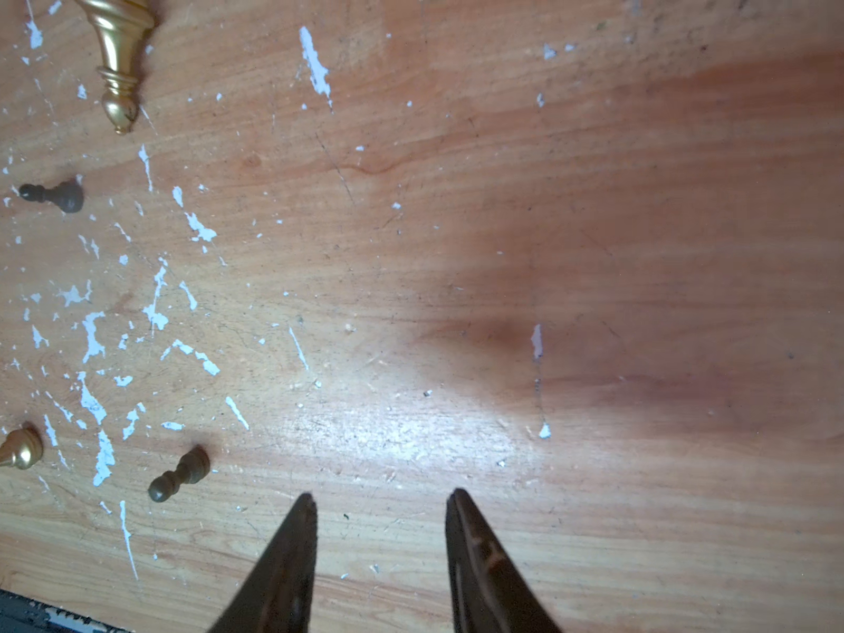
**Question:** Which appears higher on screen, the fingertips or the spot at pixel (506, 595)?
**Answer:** the fingertips

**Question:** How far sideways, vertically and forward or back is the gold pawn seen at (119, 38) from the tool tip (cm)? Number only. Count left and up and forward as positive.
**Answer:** 12.1, 11.8, 13.0

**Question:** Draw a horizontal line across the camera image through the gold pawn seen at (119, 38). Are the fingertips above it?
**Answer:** no

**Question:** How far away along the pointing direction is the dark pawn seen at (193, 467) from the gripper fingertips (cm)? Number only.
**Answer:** 7.0

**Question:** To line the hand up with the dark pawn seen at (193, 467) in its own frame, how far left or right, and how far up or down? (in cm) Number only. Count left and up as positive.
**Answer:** 10.3, -6.6

